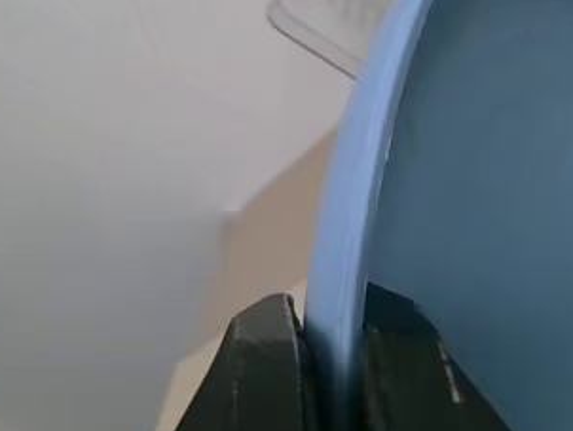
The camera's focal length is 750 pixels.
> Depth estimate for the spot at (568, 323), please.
roughly 14.8 cm
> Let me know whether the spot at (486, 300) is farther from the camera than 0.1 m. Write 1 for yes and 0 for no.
1
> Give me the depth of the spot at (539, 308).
roughly 14.2 cm
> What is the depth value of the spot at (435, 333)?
roughly 7.7 cm
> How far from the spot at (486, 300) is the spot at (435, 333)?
roughly 5.8 cm
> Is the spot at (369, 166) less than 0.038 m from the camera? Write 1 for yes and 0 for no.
0
